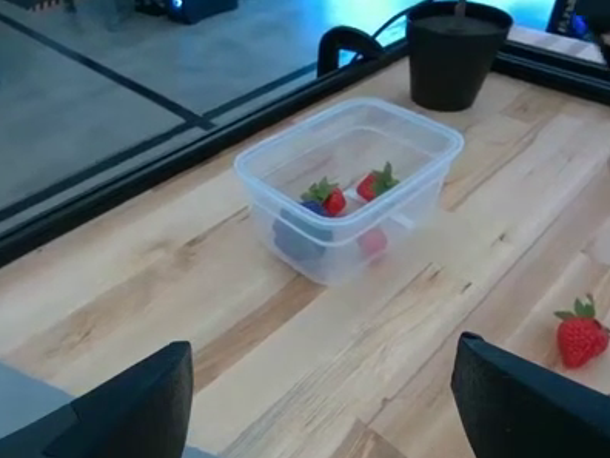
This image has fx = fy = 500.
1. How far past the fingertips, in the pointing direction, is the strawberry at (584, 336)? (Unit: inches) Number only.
8.3
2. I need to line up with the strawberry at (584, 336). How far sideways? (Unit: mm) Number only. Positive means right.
+205
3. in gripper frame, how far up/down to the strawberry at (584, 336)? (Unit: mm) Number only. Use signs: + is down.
+103
